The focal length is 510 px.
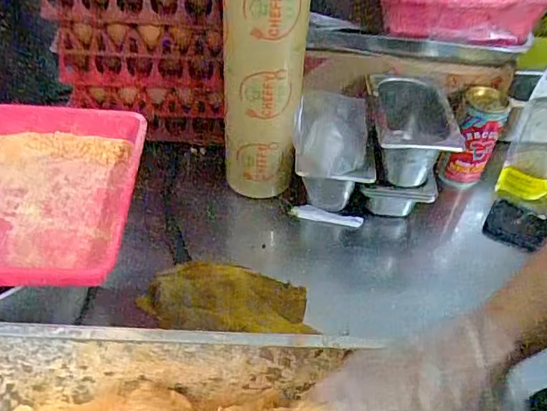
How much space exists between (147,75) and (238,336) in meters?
0.472

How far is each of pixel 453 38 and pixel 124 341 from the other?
601mm

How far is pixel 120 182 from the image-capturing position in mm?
583

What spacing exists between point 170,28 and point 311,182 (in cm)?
29.0

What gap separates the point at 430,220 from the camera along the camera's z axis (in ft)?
2.838

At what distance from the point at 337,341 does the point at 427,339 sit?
10.4cm

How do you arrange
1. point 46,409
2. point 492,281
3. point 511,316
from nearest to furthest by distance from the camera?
1. point 511,316
2. point 46,409
3. point 492,281

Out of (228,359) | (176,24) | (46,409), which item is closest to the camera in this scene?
(228,359)

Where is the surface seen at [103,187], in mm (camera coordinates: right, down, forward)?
(-192, -19, 575)

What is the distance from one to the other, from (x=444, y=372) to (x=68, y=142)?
1.601ft

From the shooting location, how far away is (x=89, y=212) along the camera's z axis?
55.1 centimetres

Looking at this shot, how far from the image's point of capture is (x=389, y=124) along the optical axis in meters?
0.776

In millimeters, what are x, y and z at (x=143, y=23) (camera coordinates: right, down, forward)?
(-179, -249, 715)

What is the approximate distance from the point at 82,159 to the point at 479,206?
617mm

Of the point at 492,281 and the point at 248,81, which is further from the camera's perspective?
the point at 492,281

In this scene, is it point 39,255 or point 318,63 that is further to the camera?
point 318,63

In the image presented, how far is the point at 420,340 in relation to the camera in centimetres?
39.0

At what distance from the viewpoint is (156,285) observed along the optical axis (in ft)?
2.090

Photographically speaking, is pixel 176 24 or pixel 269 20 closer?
pixel 269 20

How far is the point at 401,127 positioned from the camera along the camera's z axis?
78.1 centimetres

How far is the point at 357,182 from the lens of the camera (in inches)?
27.76

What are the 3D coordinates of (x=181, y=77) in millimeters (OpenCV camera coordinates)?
(-139, -193, 782)

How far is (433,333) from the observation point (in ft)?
1.277
